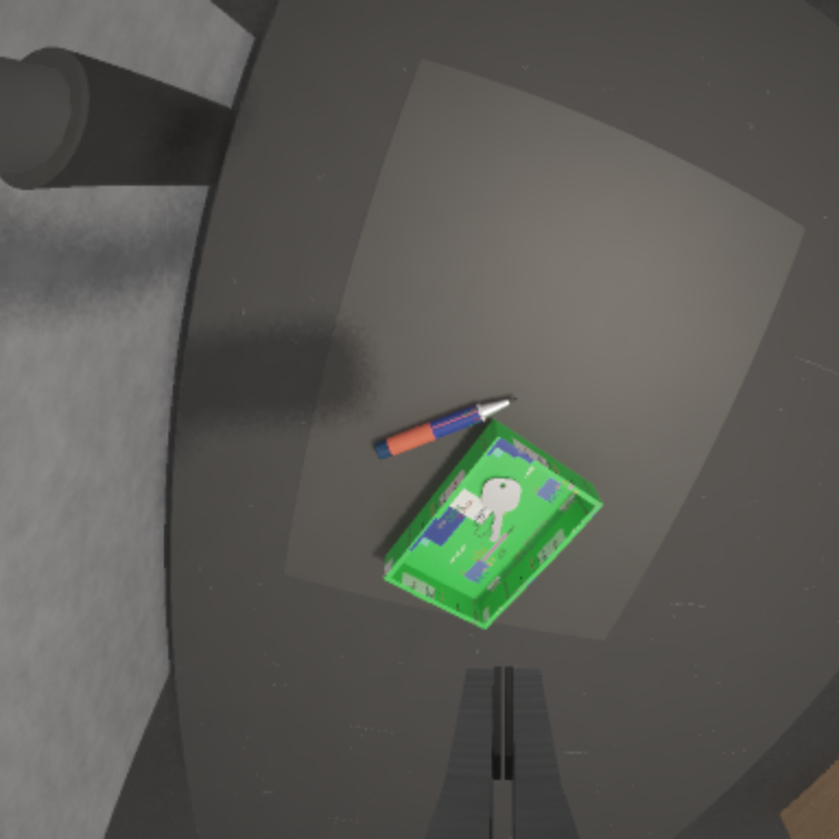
Operator: from the fingertips, is the key seen at column 499, row 499 under 40 cm away
Return a boolean.
Robot: true
Operator: In image terms, is the pen seen at column 438, row 429 left of the end effector? Return a boolean.
Robot: true
Operator: Looking at the image, how far left or right of the fingertips is the tray seen at column 464, row 532, in cm?
Robot: left: 2.5 cm
Operator: How far ahead of your fingertips is the tray seen at column 464, row 532, counting only the way the gripper faces, in cm?
Robot: 19.1 cm
Operator: Could you tell me how far to the left or right point column 477, row 556 is from the fingers, in cm?
Robot: left: 1.7 cm
Operator: Approach-axis distance from fingertips to point column 512, row 315, please. Give it in cm.
Robot: 21.8 cm
Operator: Before approaching point column 512, row 315, how far must I move horizontally and vertically to be lined up, in cm?
Robot: right: 0.5 cm; up: 1.6 cm
Operator: How far is the pen seen at column 438, row 429 in front of your fingers, counting only the direction they point, in cm?
Robot: 19.4 cm
